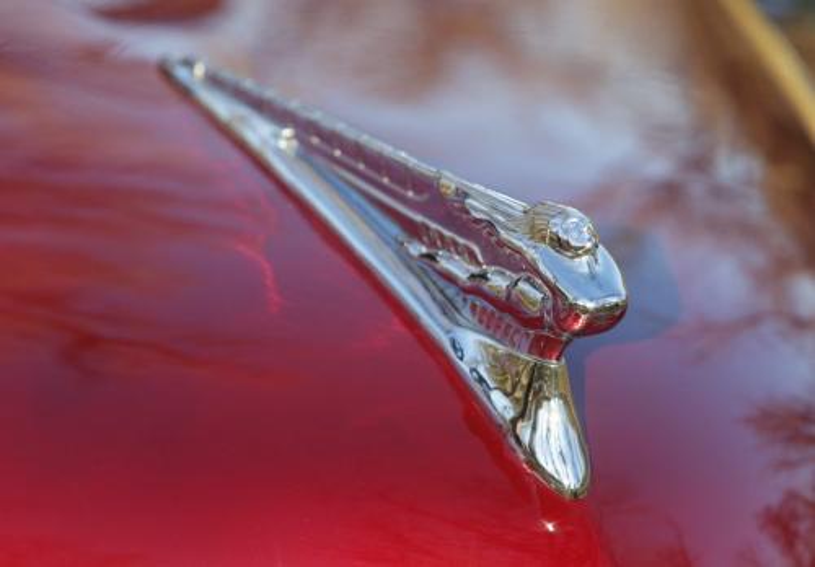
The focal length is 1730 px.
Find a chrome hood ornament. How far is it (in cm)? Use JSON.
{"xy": [445, 258], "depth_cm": 84.8}
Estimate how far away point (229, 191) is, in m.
0.898
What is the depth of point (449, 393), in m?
0.782
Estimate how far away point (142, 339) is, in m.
0.766
